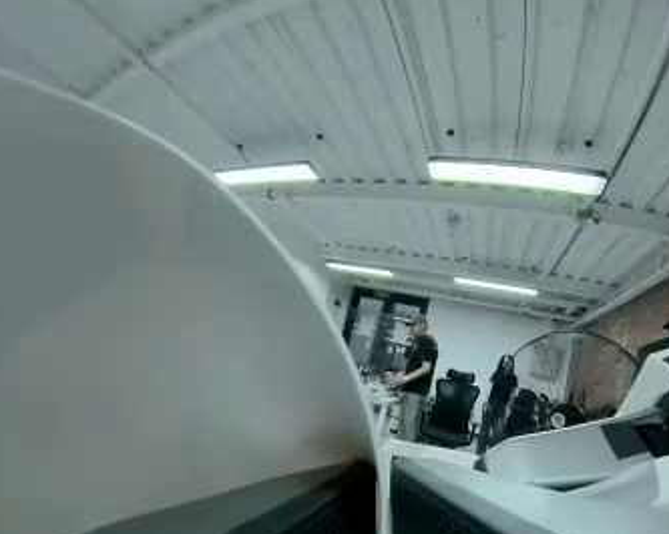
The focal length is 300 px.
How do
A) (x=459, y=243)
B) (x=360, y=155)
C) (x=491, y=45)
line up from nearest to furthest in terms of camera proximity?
(x=491, y=45)
(x=360, y=155)
(x=459, y=243)

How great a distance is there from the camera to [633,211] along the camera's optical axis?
6.615ft

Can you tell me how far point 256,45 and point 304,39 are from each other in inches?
16.08

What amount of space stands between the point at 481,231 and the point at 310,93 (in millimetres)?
2551

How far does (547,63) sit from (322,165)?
240.7cm

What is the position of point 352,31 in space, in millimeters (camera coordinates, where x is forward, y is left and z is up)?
(1761, -74, 1542)

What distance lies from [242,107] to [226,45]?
0.72 meters

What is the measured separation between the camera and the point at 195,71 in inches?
96.26

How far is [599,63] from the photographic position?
1218mm

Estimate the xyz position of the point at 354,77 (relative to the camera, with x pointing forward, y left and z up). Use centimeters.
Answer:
(213.2, -11.7, 142.8)

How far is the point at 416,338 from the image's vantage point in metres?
3.22

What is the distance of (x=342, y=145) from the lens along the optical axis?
2957mm

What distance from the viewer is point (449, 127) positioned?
2.27 m

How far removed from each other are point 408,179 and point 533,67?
5.699ft

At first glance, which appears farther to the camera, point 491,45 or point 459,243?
point 459,243

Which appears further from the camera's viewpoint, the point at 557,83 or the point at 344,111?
the point at 344,111

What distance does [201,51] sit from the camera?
2.21 meters

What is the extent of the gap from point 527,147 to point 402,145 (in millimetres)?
1082

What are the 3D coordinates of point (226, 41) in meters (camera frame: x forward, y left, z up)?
(2.075, 0.860, 1.734)

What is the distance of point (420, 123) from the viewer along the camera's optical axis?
234.0cm

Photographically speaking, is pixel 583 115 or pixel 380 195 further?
pixel 380 195

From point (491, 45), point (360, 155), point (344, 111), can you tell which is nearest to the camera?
point (491, 45)

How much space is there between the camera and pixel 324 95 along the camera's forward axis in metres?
2.40
